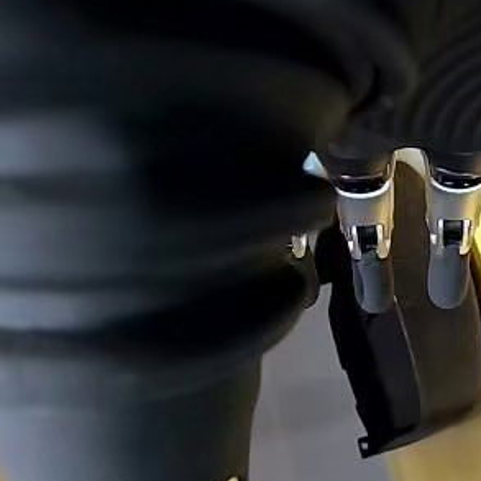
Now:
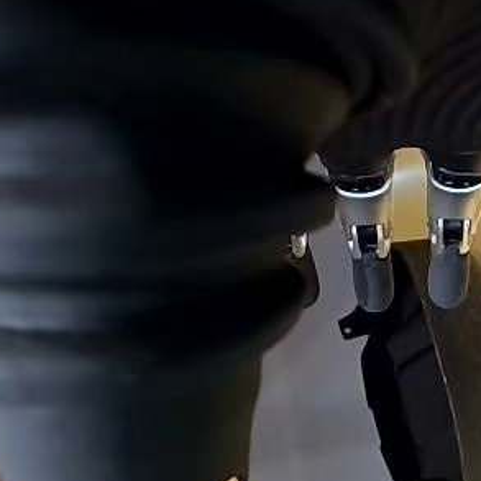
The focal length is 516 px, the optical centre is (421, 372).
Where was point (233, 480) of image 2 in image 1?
on the gripper
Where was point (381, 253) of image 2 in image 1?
on the gripper
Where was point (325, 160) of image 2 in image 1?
on the gripper
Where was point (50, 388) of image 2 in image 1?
on the gripper
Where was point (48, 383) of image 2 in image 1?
on the gripper
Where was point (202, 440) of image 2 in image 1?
on the gripper
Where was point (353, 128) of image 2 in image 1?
on the gripper
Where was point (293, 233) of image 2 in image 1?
on the gripper
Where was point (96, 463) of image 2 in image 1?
on the gripper
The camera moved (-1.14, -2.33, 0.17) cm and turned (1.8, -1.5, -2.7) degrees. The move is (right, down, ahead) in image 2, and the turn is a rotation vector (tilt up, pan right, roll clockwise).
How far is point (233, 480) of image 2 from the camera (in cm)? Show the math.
In image 1: it moves with the camera, so can't triangulate
Estimated depth ≈ 7.0 cm
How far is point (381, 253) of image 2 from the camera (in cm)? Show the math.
In image 1: it moves with the camera, so can't triangulate
Estimated depth ≈ 16.3 cm
